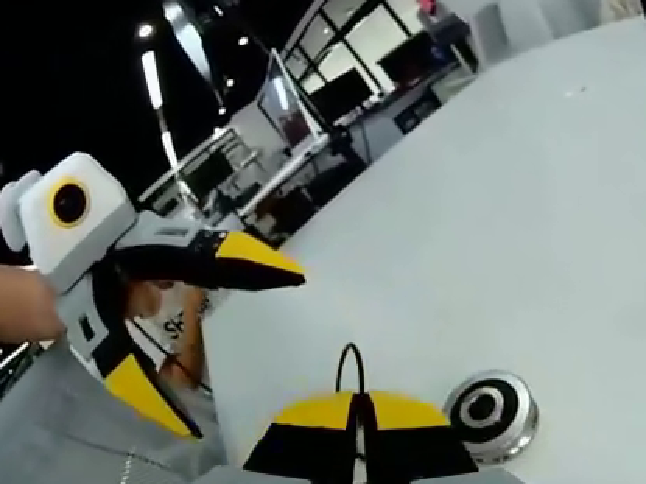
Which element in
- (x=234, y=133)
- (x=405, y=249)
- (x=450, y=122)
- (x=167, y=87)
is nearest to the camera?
(x=405, y=249)

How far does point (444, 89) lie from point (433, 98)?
0.10m

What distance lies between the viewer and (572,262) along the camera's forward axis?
0.514 ft

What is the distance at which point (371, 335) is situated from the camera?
24.0 centimetres

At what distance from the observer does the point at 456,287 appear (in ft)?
0.72

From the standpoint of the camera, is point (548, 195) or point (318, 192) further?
point (318, 192)

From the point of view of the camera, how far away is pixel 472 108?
584 mm

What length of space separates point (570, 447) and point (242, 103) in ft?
16.85

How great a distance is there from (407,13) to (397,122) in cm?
166.7

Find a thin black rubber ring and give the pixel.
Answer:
(351, 368)

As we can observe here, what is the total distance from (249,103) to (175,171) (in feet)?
4.84

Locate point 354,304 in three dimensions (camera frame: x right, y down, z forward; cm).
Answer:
(2.8, 5.7, 29.6)

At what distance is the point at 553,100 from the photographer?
35.4 cm

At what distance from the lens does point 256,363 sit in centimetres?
32.2

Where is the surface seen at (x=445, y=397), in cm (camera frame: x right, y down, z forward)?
(6.3, 8.4, 15.3)

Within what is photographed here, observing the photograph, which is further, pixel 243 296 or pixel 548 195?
pixel 243 296

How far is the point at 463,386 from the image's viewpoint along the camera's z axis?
13.1cm

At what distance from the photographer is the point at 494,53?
4.429 ft
